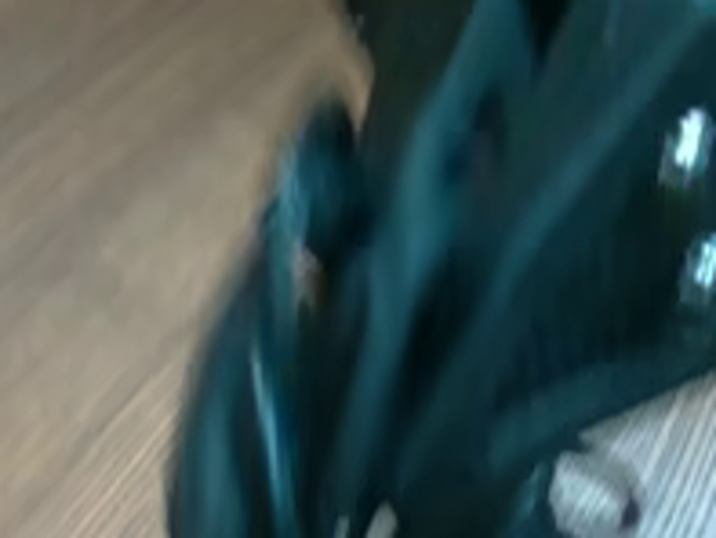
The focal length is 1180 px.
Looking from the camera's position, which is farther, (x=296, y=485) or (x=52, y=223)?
(x=52, y=223)

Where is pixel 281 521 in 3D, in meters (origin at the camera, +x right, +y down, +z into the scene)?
(-0.008, 0.027, 0.127)

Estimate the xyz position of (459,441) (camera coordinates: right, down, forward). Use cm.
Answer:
(1.2, 2.1, 14.0)

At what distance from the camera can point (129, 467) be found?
15.57 inches

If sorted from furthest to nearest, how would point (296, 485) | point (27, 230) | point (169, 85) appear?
point (169, 85)
point (27, 230)
point (296, 485)

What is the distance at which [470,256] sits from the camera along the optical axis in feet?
0.46

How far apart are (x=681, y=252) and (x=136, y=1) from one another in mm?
408

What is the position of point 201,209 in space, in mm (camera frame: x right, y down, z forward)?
(-58, -22, 467)

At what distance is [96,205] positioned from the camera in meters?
0.46

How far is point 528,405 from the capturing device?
0.15 meters

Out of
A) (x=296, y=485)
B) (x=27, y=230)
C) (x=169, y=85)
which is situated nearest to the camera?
(x=296, y=485)

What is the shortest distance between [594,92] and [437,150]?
0.02 meters

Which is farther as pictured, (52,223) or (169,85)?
(169,85)

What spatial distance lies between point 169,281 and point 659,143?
315mm

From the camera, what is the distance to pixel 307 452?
131mm

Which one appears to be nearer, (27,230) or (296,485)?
(296,485)

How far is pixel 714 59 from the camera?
5.79 inches

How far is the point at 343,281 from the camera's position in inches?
5.39

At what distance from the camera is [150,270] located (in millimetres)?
445

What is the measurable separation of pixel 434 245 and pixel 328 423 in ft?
0.08

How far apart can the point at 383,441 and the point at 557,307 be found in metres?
0.03

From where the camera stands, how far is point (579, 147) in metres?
0.14

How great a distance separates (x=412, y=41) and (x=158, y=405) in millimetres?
275
